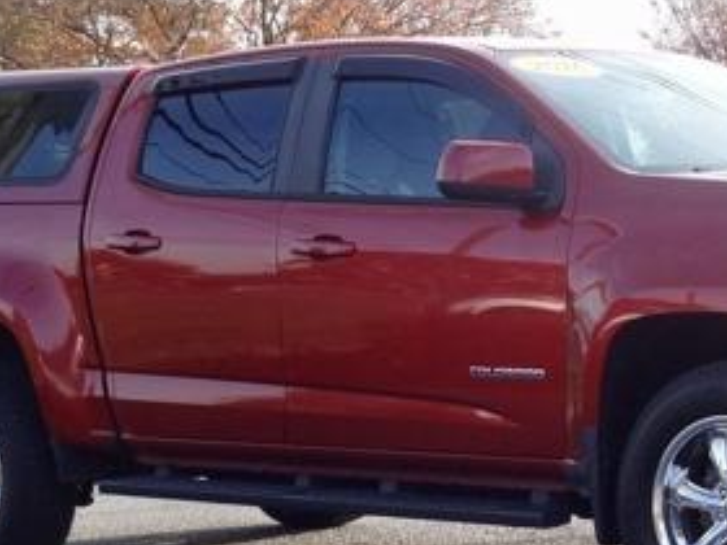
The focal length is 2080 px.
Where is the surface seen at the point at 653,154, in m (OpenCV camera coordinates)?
(0.99, -0.40, 7.07)

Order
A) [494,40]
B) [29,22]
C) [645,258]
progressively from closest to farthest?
[645,258]
[494,40]
[29,22]

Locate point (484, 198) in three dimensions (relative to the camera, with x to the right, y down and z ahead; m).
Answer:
(0.40, -0.24, 6.85)

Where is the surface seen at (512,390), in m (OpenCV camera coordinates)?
(0.49, 0.39, 6.88)

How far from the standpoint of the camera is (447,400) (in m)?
7.05

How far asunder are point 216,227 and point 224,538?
248 centimetres

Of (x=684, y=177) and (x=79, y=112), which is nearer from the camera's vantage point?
(x=684, y=177)

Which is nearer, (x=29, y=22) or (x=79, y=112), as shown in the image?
(x=79, y=112)

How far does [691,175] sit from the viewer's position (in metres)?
6.73

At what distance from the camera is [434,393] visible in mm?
7083

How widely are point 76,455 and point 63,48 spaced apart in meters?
22.9

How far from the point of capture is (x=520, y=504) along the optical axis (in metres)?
6.99

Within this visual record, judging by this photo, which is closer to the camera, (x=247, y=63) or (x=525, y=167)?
(x=525, y=167)

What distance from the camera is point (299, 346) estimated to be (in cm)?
749

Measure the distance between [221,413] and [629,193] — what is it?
6.47ft

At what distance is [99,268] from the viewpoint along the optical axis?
8.18 metres

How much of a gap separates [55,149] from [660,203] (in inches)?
120

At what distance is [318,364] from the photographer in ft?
24.4

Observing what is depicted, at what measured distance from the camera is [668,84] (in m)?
7.72

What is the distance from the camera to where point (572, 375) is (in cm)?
672

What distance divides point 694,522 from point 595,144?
1.30 meters

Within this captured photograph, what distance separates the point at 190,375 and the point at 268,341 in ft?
1.47

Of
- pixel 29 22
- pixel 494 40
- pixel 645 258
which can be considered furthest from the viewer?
pixel 29 22
